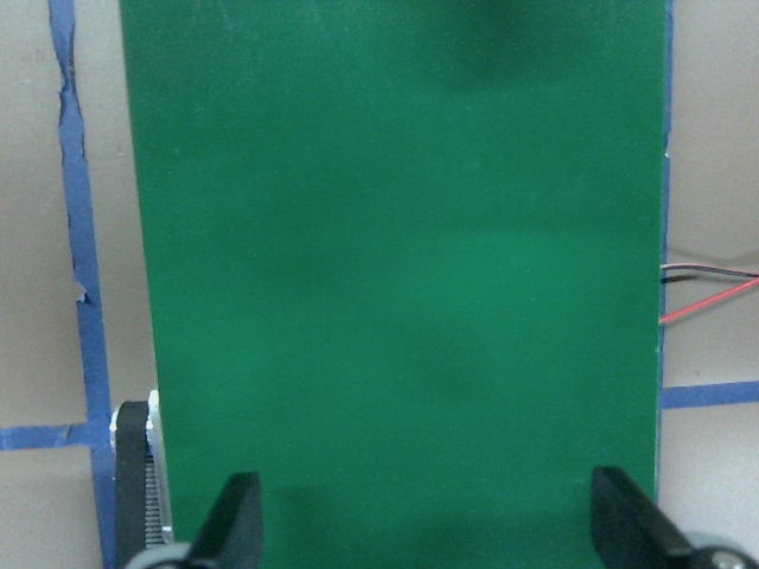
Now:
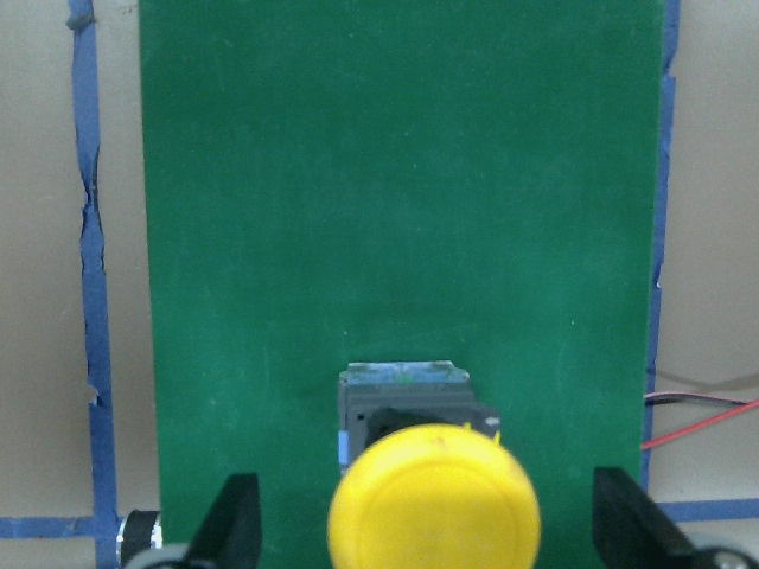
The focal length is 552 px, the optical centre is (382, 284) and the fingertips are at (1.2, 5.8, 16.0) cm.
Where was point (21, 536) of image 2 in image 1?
[12, 447]
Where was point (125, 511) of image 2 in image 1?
[116, 406]
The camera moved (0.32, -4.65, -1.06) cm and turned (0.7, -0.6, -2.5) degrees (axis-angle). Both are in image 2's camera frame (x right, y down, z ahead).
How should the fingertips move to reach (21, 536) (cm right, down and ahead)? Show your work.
Match in image 1: (12, 447)
Lens distortion: small
Corrected for the turn = (12, 447) rotated by (-0.7, 0.6, 2.5) degrees = (12, 437)
Shift in y = 437 - 536 = -99 px
Pixels from centre = 437 - 284 = 153 px
Depth = (focal length * move down - pixels from centre * move ahead) / shift = (552 * (-4.65) - 153 * (-1.06)) / (-99) = (-2566.8 - (-162.18)) / (-99) = -2404.62 / (-99) = 24.3 cm
Right of the camera ≈ -16.0 cm
Down from the camera ≈ 11.2 cm
Offset = (right, down, depth) - fingertips = (-16.0, 11.2, 24.3) - (1.2, 5.8, 16.0) = (-17.2, 5.4, 8.3) cm
If I closed now, would that point be between the fingertips? no
